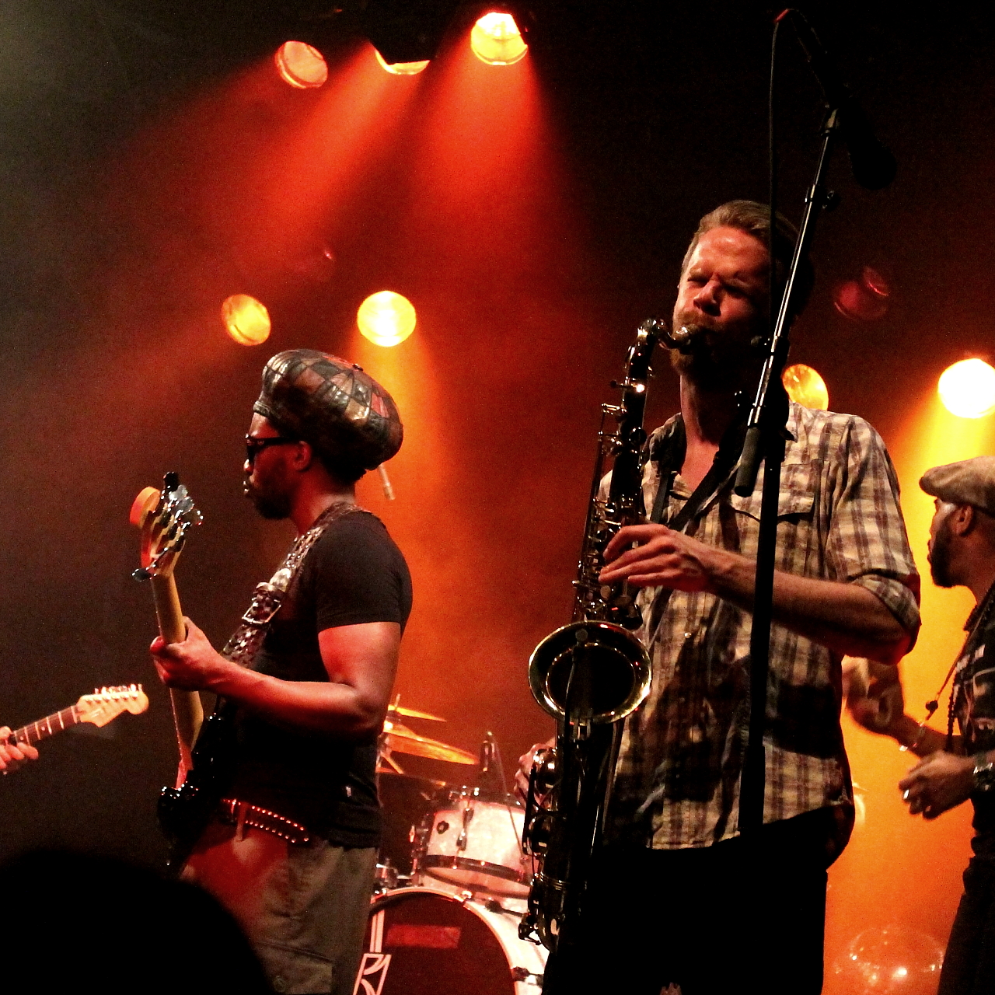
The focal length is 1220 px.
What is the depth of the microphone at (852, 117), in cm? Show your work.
Edge pixels: (795, 9), (884, 187)
Real size parallel to the image plane ≈ 39.5 cm
Size in the image = sqrt((884 - 795)^2 + (187 - 9)^2) = 199 px
Distance from the camera = focal length * real size / size in the image = 1220 * 39.5 / 199 = 242.2 cm
